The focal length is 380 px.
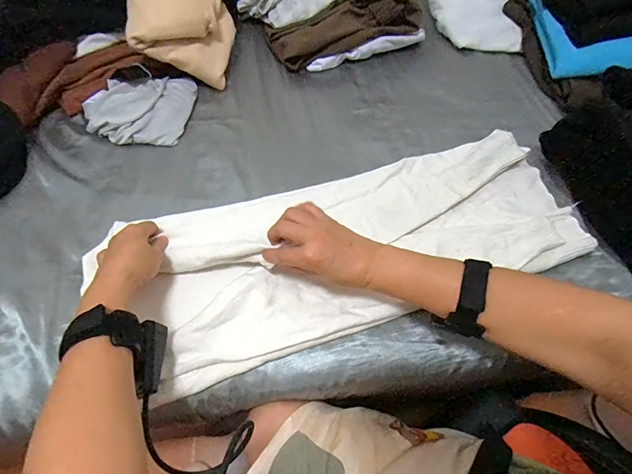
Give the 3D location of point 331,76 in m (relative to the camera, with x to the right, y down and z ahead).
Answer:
(0.028, -0.298, 0.703)

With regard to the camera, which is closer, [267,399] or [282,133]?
[267,399]

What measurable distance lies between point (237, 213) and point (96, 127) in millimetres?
290

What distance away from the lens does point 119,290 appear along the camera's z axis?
0.352m

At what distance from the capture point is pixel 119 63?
2.140 feet

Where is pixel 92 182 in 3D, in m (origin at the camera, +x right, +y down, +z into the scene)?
(-0.326, -0.079, 0.552)

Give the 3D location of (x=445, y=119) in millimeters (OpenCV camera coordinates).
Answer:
(225, -204, 656)

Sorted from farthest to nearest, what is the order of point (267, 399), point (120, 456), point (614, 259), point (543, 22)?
1. point (543, 22)
2. point (614, 259)
3. point (267, 399)
4. point (120, 456)

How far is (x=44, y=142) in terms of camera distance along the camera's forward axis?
60.0cm

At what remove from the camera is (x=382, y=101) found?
26.55 inches

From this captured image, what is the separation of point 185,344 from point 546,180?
556mm

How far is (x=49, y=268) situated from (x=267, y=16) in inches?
22.86

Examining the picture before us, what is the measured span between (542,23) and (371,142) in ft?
1.333

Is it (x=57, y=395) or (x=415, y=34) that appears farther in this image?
(x=415, y=34)

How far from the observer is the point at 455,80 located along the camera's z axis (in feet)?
2.280

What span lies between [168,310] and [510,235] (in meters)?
0.445

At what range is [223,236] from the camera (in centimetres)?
48.3

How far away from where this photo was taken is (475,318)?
1.174ft

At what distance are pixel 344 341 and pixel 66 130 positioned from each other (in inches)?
21.69

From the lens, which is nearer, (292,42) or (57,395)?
(57,395)

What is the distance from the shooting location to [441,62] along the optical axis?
72.0 cm

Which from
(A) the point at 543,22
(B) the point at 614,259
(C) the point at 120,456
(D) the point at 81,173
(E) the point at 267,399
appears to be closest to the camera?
(C) the point at 120,456

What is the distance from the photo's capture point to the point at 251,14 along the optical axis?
76.0cm
